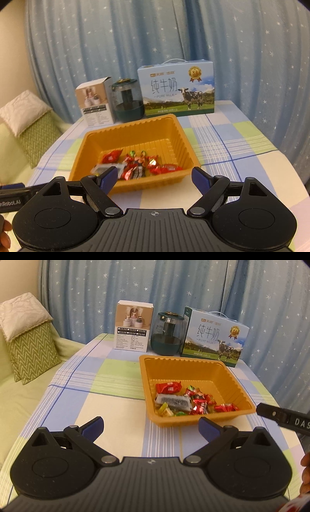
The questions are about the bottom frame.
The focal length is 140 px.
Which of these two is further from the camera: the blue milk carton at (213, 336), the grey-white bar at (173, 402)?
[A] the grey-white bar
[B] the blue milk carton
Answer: [B] the blue milk carton
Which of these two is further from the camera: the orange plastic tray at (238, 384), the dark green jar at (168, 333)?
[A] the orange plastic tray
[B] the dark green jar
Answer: [B] the dark green jar
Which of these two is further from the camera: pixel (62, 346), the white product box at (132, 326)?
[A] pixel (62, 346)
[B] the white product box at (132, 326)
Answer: [A] pixel (62, 346)
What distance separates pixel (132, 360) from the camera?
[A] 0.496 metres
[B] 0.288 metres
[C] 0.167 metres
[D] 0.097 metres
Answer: [A] 0.496 metres
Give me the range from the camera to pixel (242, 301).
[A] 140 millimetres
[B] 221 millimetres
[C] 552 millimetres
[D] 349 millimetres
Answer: [C] 552 millimetres
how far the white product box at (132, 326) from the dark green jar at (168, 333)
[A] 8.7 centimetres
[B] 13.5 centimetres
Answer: [B] 13.5 centimetres
